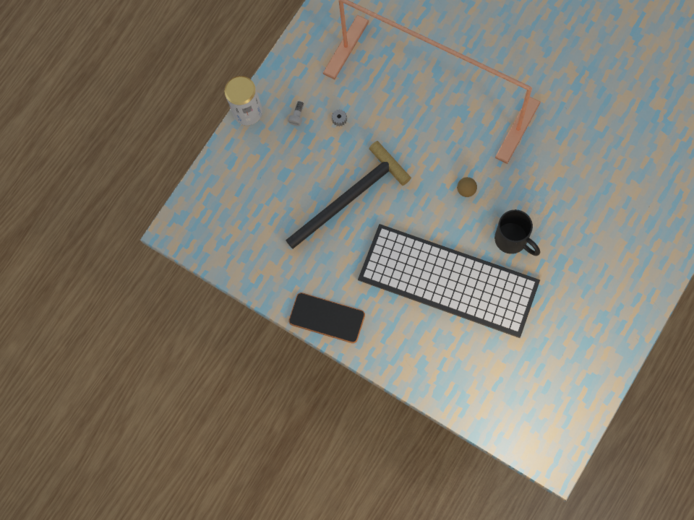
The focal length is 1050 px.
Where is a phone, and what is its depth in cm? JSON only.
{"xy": [327, 318], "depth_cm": 219.0}
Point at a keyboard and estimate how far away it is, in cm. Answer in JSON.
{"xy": [449, 280], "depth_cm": 218.8}
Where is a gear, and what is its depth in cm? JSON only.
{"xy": [339, 115], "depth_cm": 230.0}
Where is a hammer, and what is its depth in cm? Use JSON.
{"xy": [353, 193], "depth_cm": 224.0}
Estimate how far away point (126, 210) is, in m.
3.143
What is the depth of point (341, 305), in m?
2.196
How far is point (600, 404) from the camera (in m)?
2.124
